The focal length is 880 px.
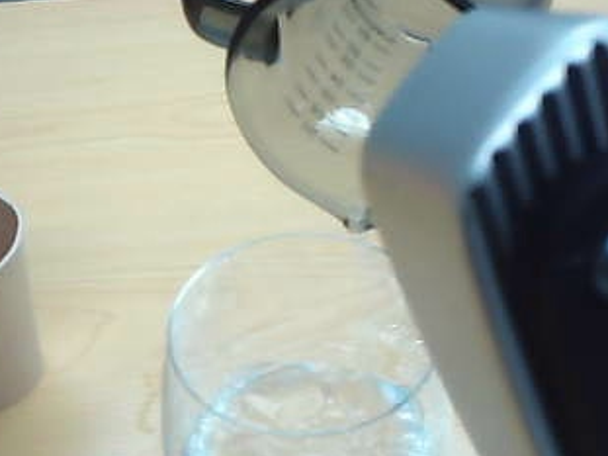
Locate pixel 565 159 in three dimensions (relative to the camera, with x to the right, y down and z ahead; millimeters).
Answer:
(23, -6, 80)

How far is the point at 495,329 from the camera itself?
0.266 ft

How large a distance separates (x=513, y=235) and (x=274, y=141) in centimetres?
11.8

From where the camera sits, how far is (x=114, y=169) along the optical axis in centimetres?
58.6

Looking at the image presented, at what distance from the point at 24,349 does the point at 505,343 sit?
1.247ft

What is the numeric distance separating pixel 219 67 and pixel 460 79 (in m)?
0.60

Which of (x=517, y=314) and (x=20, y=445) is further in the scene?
(x=20, y=445)

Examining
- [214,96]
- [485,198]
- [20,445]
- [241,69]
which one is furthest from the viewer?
[214,96]

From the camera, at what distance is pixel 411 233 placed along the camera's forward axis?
0.09m

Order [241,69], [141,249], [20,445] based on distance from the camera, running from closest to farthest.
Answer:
[241,69]
[20,445]
[141,249]

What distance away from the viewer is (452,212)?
79mm

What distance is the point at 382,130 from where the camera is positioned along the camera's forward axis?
0.309ft

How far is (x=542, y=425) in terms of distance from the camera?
0.09m

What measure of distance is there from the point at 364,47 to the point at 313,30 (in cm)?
1.1

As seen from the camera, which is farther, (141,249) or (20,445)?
(141,249)

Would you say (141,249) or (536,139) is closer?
(536,139)

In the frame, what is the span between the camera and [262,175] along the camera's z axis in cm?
57.8

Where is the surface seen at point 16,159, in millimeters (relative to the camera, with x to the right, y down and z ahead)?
(-193, -46, 596)

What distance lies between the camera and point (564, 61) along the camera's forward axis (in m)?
0.08

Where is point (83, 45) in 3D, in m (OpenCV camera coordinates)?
(-0.173, -0.142, 0.706)

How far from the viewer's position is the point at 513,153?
7.9 cm

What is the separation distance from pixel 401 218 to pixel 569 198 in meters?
0.02

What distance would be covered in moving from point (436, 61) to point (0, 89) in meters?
0.62
